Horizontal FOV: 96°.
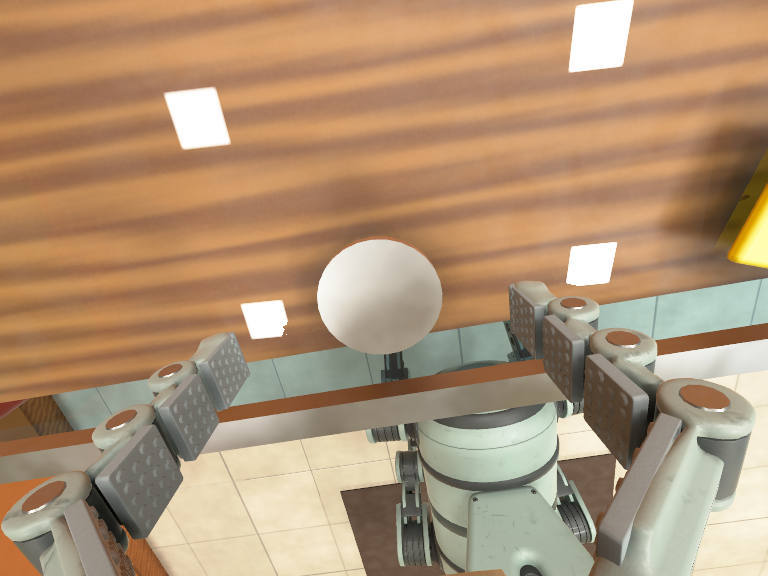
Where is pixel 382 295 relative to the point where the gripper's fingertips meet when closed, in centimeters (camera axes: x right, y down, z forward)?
(0.4, -1.4, 5.9)

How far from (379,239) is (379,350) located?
2.86 inches

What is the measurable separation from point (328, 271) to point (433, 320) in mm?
71

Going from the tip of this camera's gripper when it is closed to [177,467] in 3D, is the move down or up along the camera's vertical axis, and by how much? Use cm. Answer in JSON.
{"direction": "down", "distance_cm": 3.5}

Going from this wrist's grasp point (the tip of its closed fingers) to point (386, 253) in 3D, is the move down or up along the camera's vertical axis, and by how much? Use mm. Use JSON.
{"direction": "up", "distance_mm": 38}

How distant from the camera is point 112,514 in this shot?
8.7 cm

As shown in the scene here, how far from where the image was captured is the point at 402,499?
845mm

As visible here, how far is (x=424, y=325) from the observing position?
0.707 feet

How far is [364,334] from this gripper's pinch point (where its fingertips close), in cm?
7.0

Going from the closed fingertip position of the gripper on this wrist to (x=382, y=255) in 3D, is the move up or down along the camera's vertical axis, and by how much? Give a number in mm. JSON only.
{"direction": "up", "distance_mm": 37}

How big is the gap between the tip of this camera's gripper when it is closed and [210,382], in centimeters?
6.6

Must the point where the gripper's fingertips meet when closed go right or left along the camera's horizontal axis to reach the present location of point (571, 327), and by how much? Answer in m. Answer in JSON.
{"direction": "right", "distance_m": 0.061}

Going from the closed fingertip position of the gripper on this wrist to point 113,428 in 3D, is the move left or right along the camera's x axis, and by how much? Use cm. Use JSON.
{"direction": "left", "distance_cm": 7.1}

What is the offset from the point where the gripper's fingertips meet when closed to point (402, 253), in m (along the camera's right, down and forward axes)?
(0.015, -0.038, 0.050)

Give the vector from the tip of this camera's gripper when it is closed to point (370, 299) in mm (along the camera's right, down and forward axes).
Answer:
(-4, -11, 60)

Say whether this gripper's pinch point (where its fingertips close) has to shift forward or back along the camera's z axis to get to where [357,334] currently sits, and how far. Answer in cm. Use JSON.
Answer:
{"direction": "forward", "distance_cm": 6.9}

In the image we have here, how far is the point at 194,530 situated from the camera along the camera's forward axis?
1484 millimetres

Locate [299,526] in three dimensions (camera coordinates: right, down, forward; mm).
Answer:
(-364, 1027, 1482)

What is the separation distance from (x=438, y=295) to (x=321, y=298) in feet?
0.232

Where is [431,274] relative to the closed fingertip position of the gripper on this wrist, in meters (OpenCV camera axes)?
(0.033, -0.026, 0.055)
